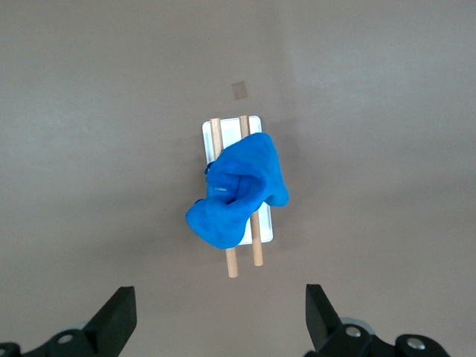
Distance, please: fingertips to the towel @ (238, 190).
The fingertips are 23 centimetres from the towel @ (238, 190).
